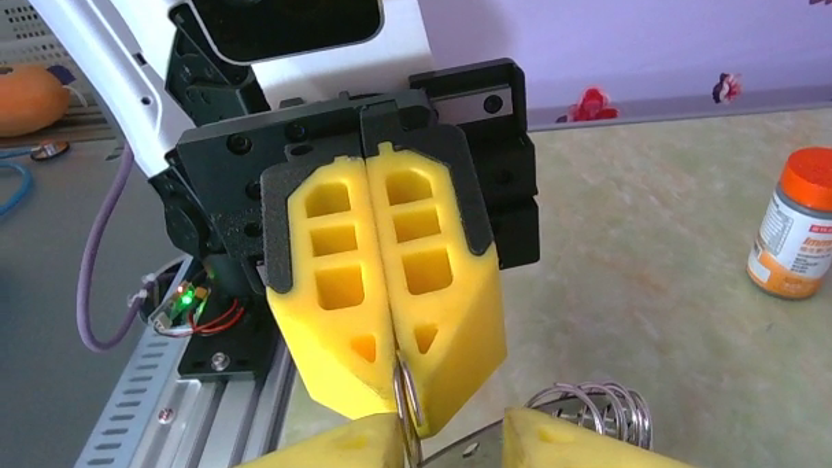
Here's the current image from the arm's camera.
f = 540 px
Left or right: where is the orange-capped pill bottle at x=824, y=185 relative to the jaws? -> I'd say right.
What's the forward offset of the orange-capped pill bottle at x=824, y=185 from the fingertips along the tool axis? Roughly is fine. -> Roughly 259 millimeters.
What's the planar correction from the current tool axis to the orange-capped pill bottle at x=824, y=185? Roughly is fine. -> Move 250 millimeters to the right and 49 millimeters down.
